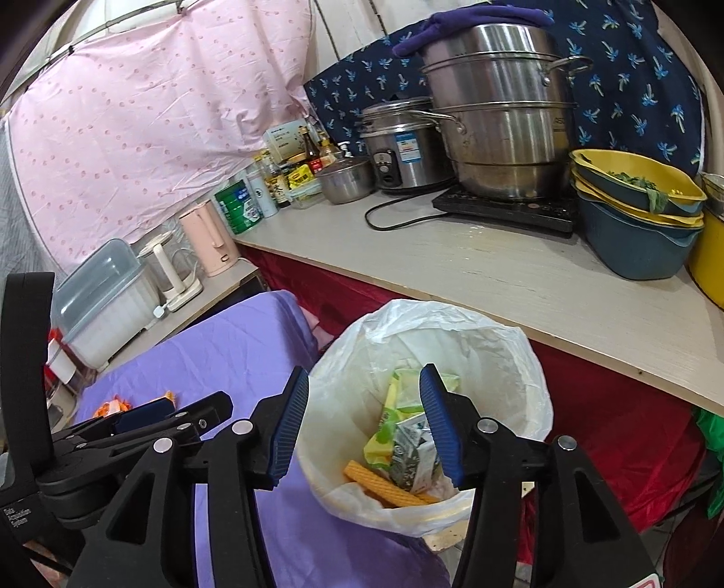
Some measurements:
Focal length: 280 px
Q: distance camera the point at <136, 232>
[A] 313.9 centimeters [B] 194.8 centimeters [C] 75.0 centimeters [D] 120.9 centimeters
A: [C] 75.0 centimeters
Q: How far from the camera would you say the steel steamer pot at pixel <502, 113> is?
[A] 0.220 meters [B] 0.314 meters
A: [B] 0.314 meters
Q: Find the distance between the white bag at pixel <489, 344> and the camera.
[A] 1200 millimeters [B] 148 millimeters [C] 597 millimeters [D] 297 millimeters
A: [D] 297 millimeters
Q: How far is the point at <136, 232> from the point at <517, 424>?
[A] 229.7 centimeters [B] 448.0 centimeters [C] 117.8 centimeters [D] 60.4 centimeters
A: [C] 117.8 centimeters
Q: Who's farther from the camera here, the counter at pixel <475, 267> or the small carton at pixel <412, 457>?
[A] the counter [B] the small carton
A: [A] the counter
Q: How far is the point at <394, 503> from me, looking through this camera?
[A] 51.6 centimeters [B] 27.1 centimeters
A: [B] 27.1 centimeters
